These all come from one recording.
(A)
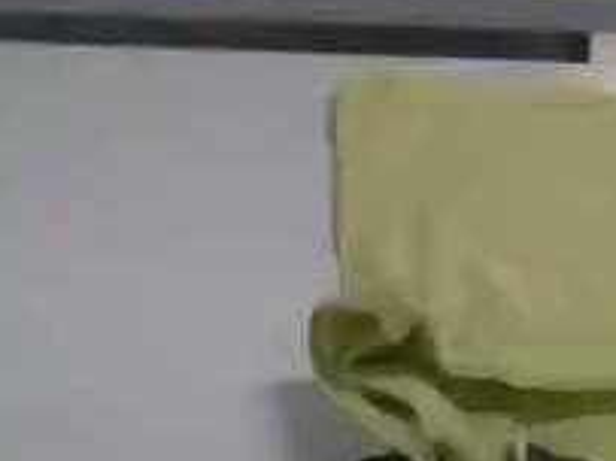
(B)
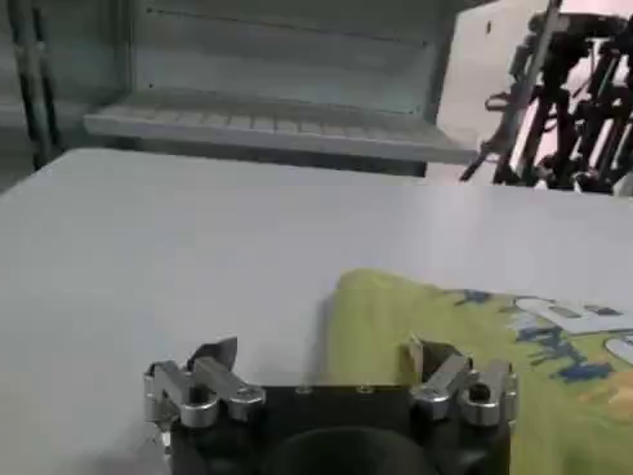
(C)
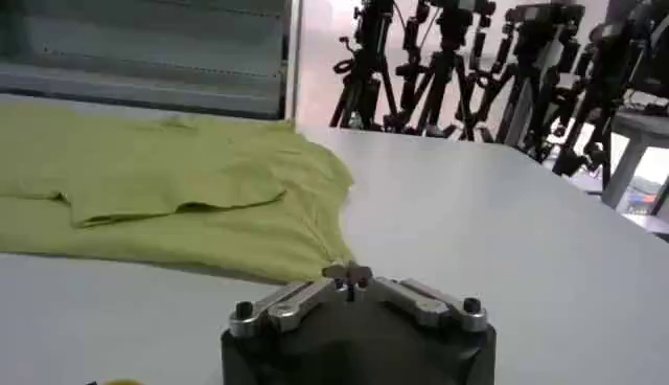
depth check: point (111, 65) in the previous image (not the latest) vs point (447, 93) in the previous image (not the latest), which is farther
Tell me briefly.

Point (447, 93) in the previous image (not the latest) sits farther back.

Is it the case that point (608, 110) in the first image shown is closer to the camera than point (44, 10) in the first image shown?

Yes

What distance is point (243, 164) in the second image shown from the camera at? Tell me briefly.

That's 0.539 m.

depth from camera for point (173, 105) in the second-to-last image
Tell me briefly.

Estimated at 1.088 m.

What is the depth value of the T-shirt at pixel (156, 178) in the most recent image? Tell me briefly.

I'd estimate 0.326 m.

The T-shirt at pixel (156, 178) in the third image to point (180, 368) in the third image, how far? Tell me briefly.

0.218 m or so.

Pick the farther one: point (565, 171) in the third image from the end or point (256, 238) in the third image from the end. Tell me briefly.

Point (565, 171) in the third image from the end, it's more distant.

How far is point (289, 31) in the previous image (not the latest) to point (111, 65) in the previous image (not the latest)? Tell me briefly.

Roughly 0.493 m in a straight line.

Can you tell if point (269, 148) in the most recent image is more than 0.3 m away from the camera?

Yes

